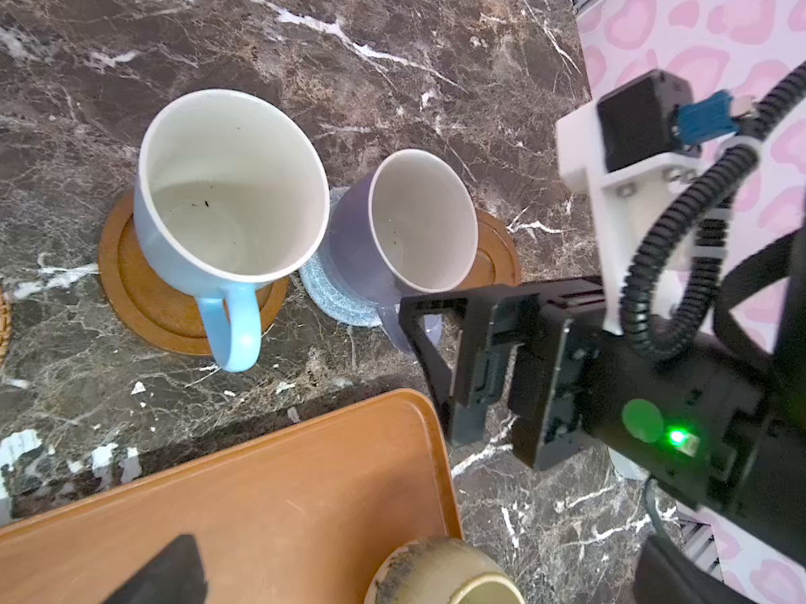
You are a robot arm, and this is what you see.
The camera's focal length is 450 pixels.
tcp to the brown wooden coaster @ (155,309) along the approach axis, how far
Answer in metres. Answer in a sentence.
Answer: Counting only the direction the gripper points, the brown wooden coaster @ (155,309) is ahead of the jaw tips by 0.174 metres.
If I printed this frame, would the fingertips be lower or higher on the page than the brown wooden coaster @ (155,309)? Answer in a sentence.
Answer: In the frame, the fingertips appear lower than the brown wooden coaster @ (155,309).
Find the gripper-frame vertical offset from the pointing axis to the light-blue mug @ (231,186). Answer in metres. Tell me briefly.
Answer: You'd move 0.022 metres up.
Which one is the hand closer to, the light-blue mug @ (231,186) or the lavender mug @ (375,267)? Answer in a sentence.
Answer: The hand is nearer to either the light-blue mug @ (231,186) or the lavender mug @ (375,267), and that one is the lavender mug.
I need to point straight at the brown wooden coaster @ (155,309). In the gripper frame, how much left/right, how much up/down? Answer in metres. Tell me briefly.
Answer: It's 0.153 metres to the left and 0.037 metres down.
